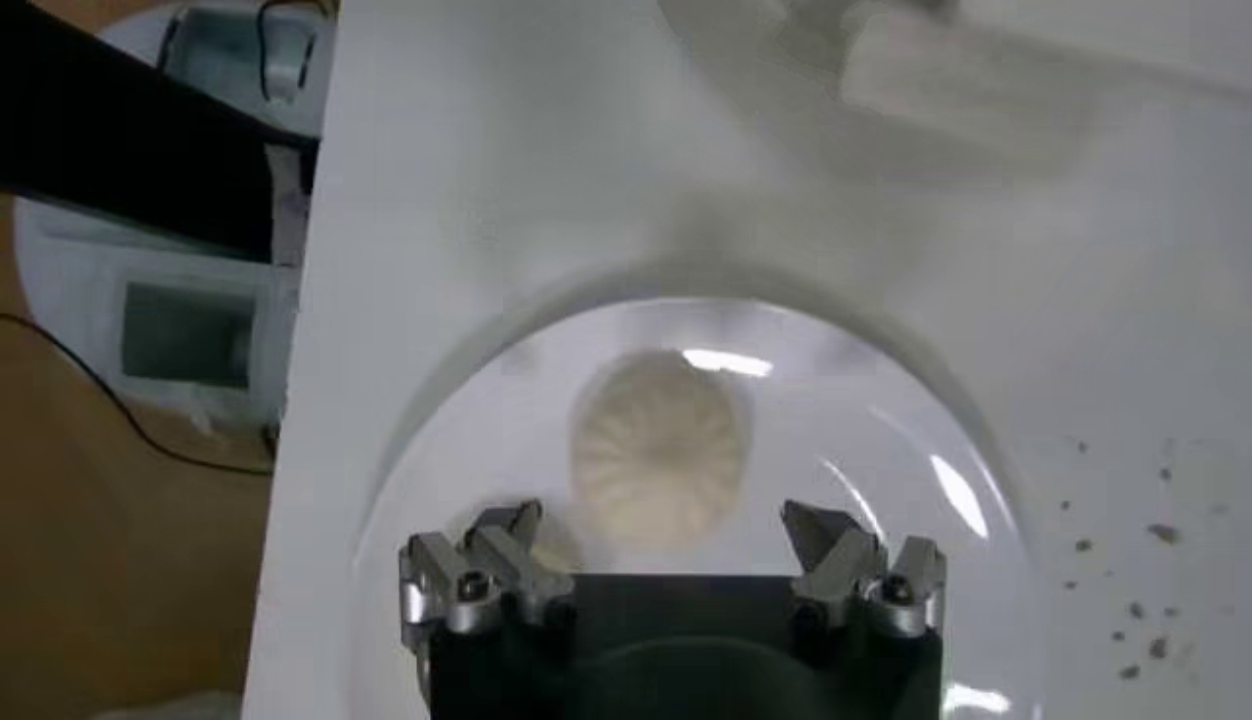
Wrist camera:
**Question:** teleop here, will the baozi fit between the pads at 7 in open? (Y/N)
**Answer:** Y

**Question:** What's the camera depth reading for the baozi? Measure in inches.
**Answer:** about 12.3 in

